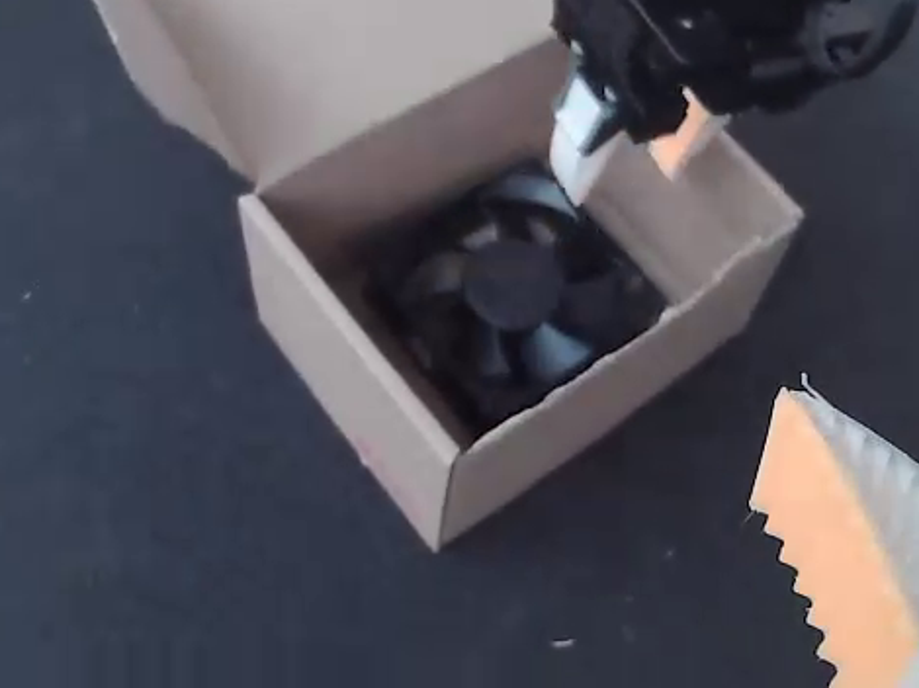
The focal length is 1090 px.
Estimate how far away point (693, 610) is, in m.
0.388
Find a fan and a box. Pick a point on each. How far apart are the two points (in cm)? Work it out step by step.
Fan: pixel (507, 292), depth: about 43.1 cm
Box: pixel (339, 22), depth: about 42.1 cm
Gap in the image plane: about 12.6 cm
Depth gap = 43.1 - 42.1 = 1.0 cm
Straight-line distance = sqrt(gap in the image plane^2 + depth gap^2) = sqrt(12.6^2 + 1.0^2) = 12.6 cm
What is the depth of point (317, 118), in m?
0.405
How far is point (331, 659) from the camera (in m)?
0.379
